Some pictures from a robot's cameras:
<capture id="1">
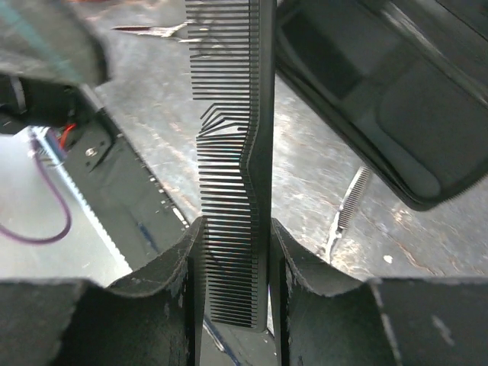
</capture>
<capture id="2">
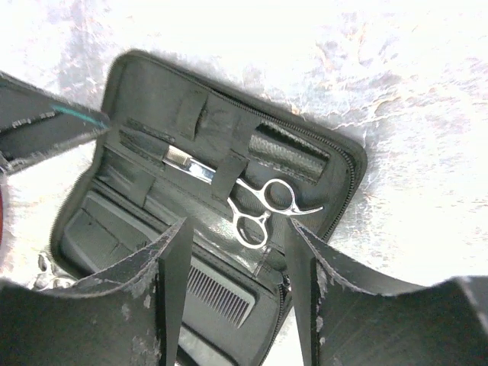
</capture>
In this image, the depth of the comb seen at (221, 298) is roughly 231 mm.
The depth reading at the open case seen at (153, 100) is 246 mm.
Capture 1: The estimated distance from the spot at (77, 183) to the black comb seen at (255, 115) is 406 mm.
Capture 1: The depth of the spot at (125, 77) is 374 mm.
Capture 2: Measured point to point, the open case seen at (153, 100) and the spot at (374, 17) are 172 mm apart.
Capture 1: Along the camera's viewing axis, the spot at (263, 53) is 93 mm out.
